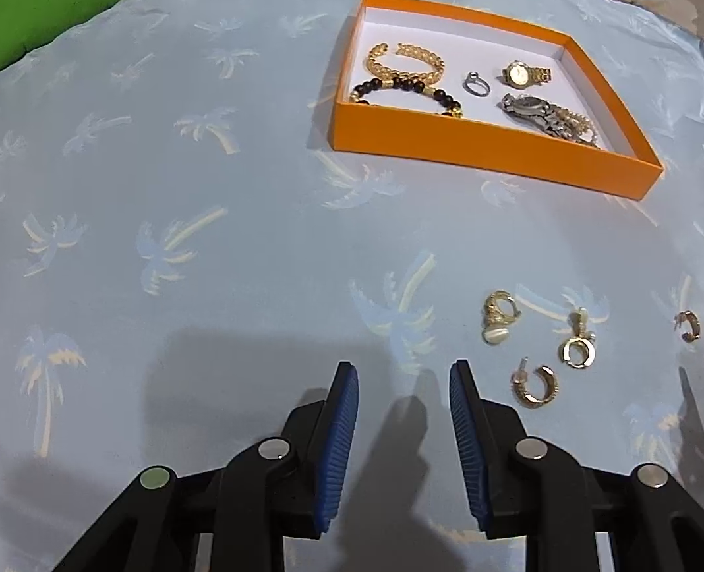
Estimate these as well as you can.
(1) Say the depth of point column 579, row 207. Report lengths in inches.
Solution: Roughly 8.1 in from the viewpoint.
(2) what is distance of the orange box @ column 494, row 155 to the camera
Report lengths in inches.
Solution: It's roughly 8.0 in from the lens.
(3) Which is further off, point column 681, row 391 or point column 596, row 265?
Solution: I think point column 596, row 265.
